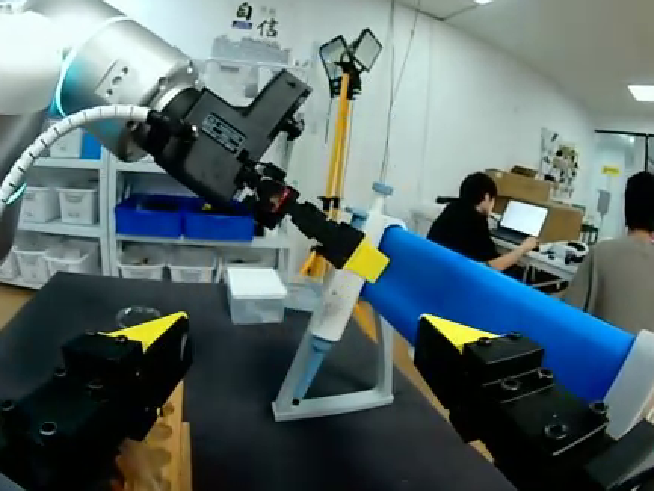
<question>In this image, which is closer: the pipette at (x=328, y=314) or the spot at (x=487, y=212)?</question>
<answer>pipette at (x=328, y=314)</answer>
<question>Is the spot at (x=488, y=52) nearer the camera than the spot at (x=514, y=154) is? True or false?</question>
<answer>True.</answer>
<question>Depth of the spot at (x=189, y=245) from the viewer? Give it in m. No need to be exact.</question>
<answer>2.0</answer>
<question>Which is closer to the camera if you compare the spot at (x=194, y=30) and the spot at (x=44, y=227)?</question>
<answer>spot at (x=44, y=227)</answer>
